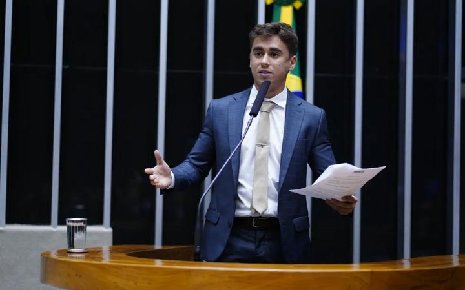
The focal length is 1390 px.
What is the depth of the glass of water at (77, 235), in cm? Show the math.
Endpoints: (77, 218), (77, 253)
Actual span ≈ 12.5 cm
Span in the image = 253 − 218 = 35 px
Distance = focal length × actual span / span in the image = 1390 × 12.5 / 35 = 496.4 cm
